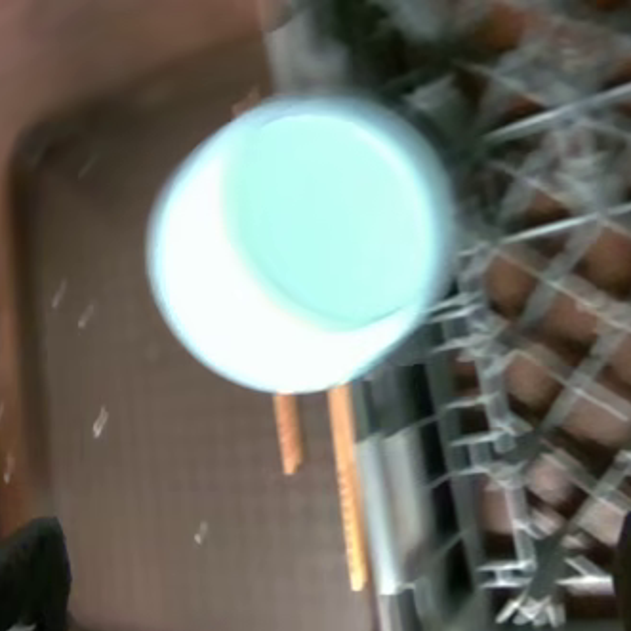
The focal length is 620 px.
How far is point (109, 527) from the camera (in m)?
0.461
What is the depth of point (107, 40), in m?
0.455
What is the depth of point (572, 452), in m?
0.317
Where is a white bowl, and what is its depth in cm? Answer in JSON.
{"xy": [300, 246], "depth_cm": 21.9}
